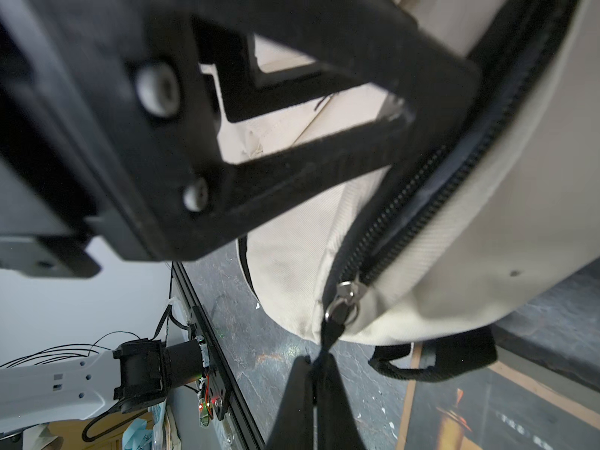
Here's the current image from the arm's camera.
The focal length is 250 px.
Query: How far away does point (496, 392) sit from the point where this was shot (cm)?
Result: 12.3 cm
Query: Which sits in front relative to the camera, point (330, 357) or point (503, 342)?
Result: Point (330, 357)
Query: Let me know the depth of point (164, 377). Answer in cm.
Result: 40.6 cm
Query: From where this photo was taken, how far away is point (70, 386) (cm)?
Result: 32.5 cm
